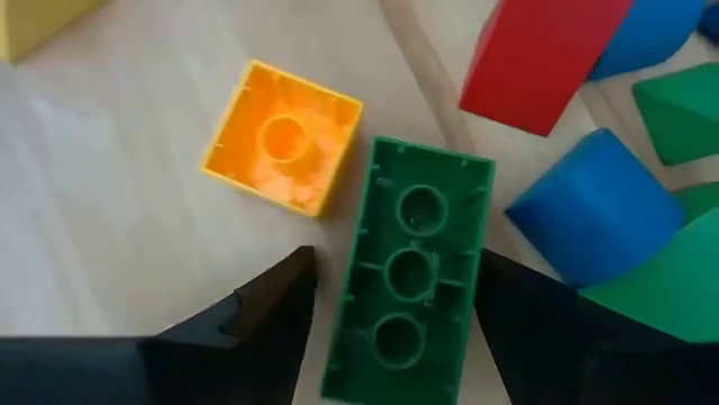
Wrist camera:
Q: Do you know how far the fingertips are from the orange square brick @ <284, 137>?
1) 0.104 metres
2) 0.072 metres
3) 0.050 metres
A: 3)
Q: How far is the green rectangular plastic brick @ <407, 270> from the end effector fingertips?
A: 0.022 metres
